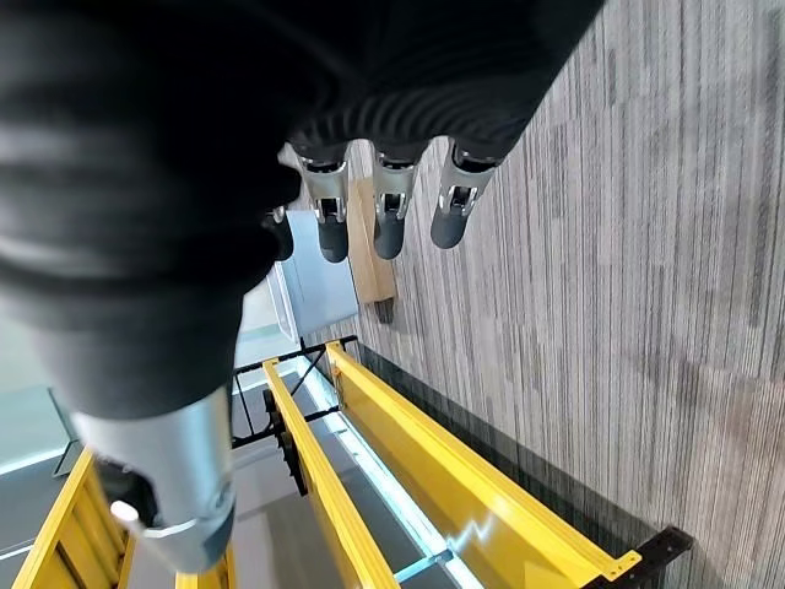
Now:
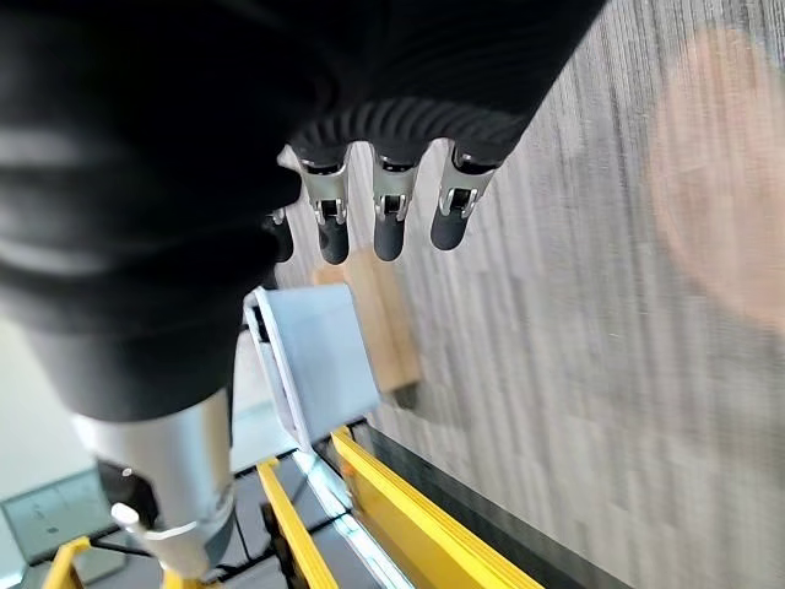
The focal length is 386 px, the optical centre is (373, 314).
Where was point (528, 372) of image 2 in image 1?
[462, 284]
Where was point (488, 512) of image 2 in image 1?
[434, 400]
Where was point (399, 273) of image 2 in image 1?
hidden
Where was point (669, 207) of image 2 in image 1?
[540, 153]
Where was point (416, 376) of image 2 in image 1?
[391, 293]
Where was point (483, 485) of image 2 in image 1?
[433, 379]
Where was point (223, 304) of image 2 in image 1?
on the gripper
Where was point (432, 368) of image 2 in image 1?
[403, 287]
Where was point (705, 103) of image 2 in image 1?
hidden
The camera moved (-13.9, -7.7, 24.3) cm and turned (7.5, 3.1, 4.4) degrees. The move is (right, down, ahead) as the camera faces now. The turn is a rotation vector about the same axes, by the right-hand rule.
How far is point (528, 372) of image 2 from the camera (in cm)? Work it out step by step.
Match in image 1: (462, 284)
Lens distortion: small
Corrected for the turn = (462, 284) rotated by (-7.5, -3.1, -4.4) degrees = (439, 329)
Shift in x = 439 - 528 = -89 px
Pixels from centre = 439 - 373 = 66 px
Depth = (focal length × move right - pixels from centre × move ahead) / shift = (386 × (-13.9) - 66 × 24.3) / (-89) = (-5365.4 - 1603.8) / (-89) = -6969.2 / (-89) = 78.3 cm
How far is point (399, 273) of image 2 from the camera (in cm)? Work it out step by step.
Match in image 1: hidden, so can't triangulate
Estimated depth ≈ 108.7 cm
